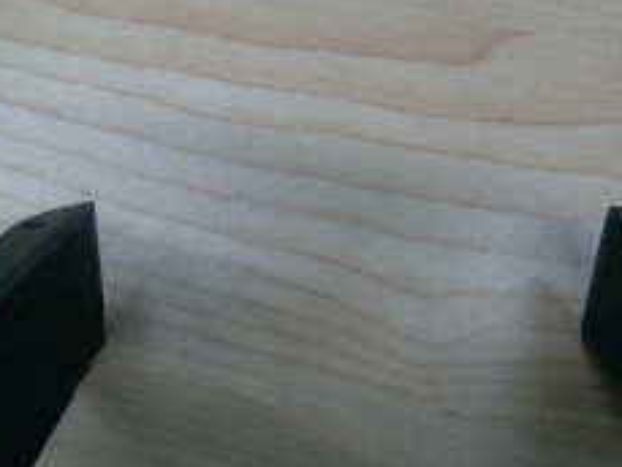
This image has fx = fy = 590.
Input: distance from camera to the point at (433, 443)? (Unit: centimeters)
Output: 9.4
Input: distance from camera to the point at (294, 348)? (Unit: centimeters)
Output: 9.9
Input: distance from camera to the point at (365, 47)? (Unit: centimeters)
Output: 12.8
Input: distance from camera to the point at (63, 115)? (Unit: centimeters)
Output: 11.8
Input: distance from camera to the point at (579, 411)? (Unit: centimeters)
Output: 9.7
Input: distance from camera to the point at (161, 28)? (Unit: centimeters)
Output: 12.9
